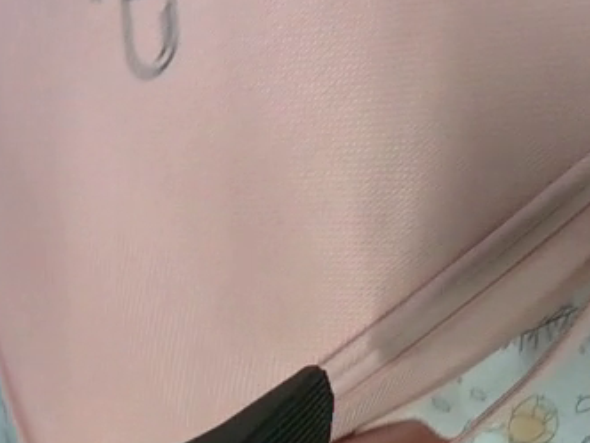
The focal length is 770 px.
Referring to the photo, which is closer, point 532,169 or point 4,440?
point 532,169

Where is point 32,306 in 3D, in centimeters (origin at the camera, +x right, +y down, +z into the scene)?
(-7.3, 2.5, 24.3)

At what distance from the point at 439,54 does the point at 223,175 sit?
62 millimetres

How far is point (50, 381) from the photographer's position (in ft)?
0.785

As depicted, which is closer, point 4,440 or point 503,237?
point 503,237

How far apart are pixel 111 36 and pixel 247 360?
0.291 ft

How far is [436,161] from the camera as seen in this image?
0.156 m

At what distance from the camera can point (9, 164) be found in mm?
246

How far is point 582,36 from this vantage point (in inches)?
5.39

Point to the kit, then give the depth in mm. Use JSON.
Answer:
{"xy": [342, 91], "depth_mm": 169}

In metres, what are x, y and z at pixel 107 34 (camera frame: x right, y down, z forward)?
(-0.045, -0.046, 0.215)

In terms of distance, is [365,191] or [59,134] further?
[59,134]

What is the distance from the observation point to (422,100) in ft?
0.515

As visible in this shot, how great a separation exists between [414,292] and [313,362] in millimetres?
32

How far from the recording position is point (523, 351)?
0.247 metres

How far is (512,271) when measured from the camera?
16.1cm

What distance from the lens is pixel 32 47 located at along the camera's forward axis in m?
0.235

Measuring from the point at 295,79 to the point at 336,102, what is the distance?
12 mm
